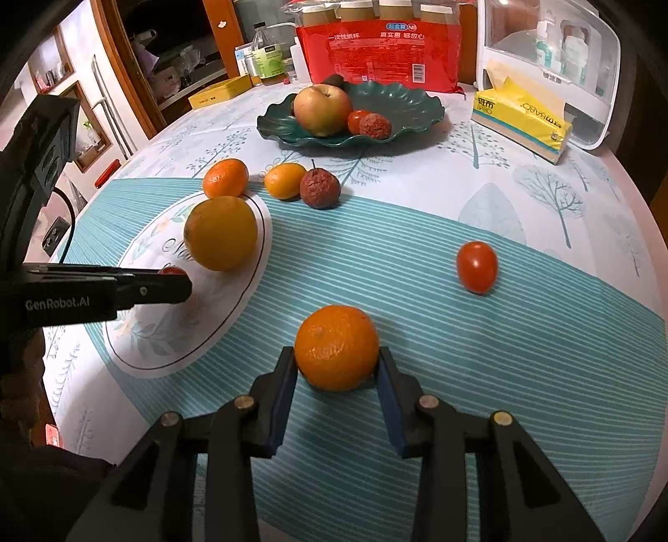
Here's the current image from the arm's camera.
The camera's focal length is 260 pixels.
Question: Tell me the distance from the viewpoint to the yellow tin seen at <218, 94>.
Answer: It's 48.6 cm away.

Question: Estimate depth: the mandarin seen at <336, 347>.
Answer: Roughly 10.1 cm from the viewpoint.

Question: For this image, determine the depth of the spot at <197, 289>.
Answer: 17.5 cm or so.

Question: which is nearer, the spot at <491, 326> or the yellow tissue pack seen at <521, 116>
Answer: The spot at <491, 326>, I think.

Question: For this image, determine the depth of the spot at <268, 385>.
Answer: Its depth is about 8.9 cm.

